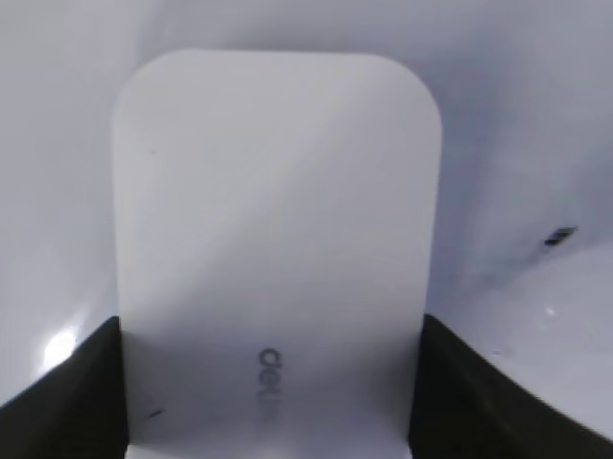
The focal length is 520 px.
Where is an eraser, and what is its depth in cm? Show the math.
Pixel: (274, 256)
Opposite edges: (117, 281), (427, 281)
Apparent size = 427 - 117 = 310 px
Real size ≈ 6.1 cm
Depth = focal length * real size / apparent size = 520 * 6.1 / 310 = 10.2 cm
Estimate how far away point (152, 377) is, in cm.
10.9
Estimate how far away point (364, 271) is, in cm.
10.2
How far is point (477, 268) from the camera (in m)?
0.145
